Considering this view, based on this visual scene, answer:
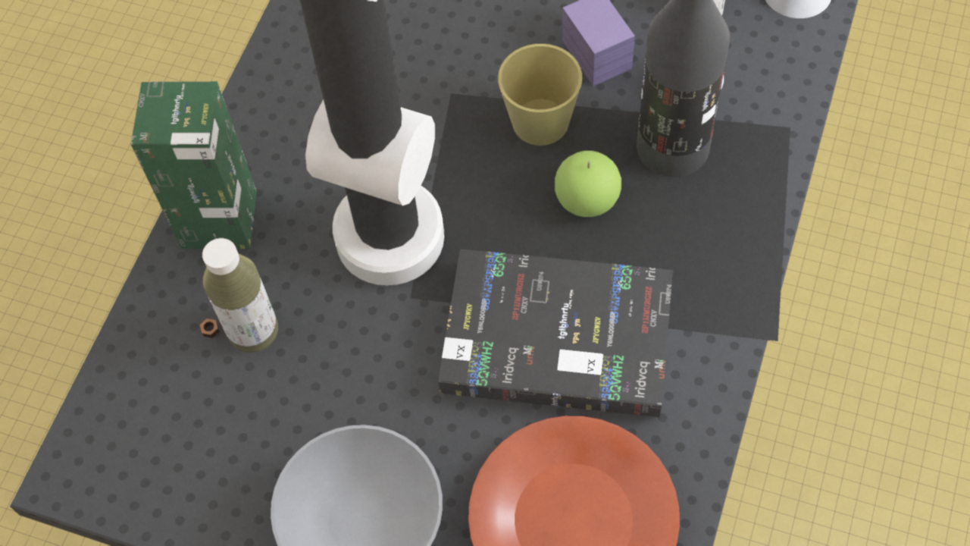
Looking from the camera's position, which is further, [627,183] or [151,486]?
[627,183]

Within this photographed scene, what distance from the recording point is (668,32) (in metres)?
1.245

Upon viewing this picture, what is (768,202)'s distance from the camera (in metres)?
1.401

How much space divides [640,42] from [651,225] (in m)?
0.232

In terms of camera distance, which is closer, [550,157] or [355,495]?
[355,495]

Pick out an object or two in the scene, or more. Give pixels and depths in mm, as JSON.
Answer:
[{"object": "box", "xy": [195, 162], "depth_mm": 1259}, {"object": "book", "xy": [558, 333], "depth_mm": 1310}]

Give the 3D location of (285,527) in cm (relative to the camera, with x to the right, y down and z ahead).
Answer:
(-17.9, 22.8, 122.8)

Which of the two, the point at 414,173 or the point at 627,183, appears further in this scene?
the point at 627,183

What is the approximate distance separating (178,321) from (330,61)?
1.292 feet

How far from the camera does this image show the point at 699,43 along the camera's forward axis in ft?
4.069

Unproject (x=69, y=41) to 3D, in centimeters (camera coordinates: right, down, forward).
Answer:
(-82.8, -46.1, 273.3)

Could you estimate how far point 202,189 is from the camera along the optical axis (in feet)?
4.264

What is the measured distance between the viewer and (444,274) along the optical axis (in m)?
1.377

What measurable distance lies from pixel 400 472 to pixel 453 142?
37.5cm

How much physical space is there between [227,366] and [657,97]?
0.491m

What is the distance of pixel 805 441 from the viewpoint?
2.270m

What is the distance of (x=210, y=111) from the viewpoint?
4.092ft

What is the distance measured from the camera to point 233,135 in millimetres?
1326
